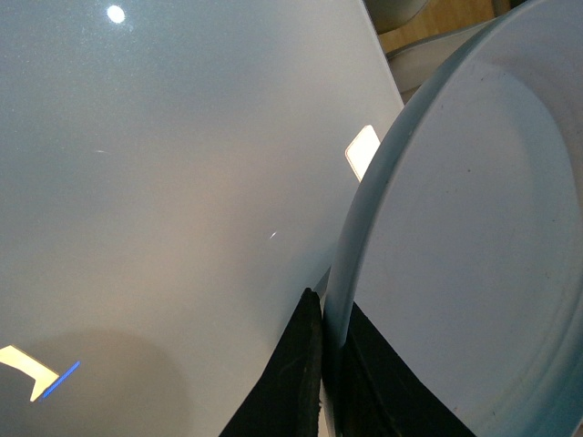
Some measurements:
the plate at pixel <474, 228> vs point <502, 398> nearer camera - The plate at pixel <474, 228>.
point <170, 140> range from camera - 36.8 cm.
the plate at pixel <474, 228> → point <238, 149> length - 31.8 cm.
